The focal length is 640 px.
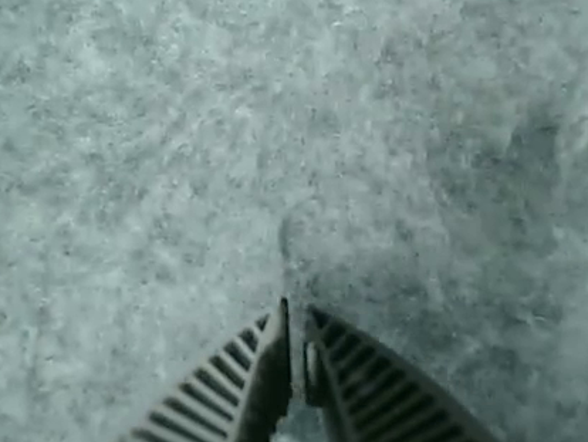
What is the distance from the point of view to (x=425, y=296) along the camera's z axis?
0.155 meters

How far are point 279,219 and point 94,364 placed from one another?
5.6cm

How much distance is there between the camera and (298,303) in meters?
0.157

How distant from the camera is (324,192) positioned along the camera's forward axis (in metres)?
0.166

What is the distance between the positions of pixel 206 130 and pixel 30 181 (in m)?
0.047

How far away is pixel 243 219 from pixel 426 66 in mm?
66

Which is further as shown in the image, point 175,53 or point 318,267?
point 175,53

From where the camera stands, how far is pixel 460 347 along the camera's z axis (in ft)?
0.495

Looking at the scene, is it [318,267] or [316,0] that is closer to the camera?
[318,267]

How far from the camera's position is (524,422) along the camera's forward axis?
14.5 centimetres

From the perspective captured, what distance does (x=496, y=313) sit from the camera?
0.501ft

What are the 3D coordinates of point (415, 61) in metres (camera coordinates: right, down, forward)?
(0.033, -0.044, 0.176)

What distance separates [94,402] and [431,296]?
0.084m

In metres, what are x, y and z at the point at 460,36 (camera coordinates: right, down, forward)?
(0.046, -0.051, 0.177)

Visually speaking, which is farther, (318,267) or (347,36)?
(347,36)

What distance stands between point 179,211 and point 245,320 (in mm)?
33

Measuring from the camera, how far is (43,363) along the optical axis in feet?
0.518

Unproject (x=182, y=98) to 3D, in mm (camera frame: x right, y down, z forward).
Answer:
(-30, -33, 178)

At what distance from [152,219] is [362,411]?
0.086 m

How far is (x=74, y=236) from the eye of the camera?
0.549 feet

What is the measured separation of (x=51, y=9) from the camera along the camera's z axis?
0.620 feet
